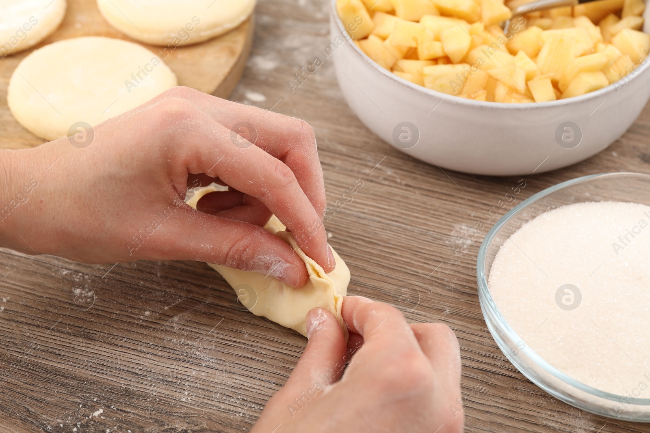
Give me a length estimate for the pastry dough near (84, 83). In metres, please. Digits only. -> 0.092
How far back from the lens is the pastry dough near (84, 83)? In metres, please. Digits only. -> 0.434
